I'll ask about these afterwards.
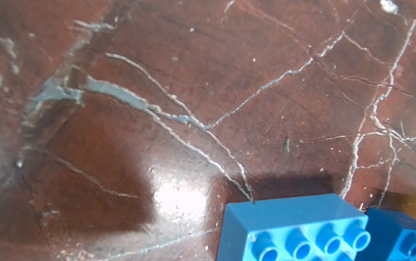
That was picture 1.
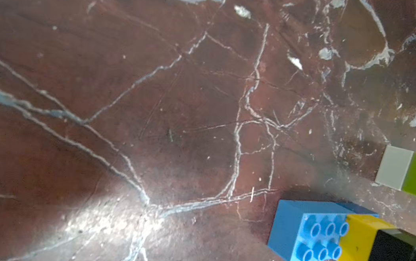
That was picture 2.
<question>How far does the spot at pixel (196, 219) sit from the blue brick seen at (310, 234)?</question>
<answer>Around 76 mm, point to point.</answer>
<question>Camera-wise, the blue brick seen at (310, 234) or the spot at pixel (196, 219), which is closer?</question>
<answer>It's the spot at pixel (196, 219).</answer>
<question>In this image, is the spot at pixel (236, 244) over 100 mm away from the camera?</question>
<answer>Yep</answer>
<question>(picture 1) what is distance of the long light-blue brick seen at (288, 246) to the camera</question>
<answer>Its depth is about 115 mm.</answer>
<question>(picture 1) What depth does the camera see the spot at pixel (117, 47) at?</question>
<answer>Roughly 83 mm from the viewpoint.</answer>
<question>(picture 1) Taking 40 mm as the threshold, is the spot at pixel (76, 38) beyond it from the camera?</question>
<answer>Yep</answer>
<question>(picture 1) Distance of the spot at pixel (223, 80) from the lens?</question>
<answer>Maybe 103 mm.</answer>
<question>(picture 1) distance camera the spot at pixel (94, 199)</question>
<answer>Depth: 96 mm.</answer>
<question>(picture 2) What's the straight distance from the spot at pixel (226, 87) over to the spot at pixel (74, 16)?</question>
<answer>Close to 79 mm.</answer>
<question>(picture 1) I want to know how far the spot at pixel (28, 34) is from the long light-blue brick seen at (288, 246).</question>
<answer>I'd say 118 mm.</answer>
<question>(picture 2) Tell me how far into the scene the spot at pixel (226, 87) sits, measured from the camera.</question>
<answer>About 143 mm from the camera.</answer>
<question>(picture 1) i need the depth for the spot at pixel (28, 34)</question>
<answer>Roughly 71 mm from the viewpoint.</answer>
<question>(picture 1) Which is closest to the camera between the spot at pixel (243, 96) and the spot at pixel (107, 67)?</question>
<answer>The spot at pixel (107, 67) is closest.</answer>
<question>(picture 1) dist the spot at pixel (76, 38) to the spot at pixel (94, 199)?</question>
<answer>Around 54 mm.</answer>
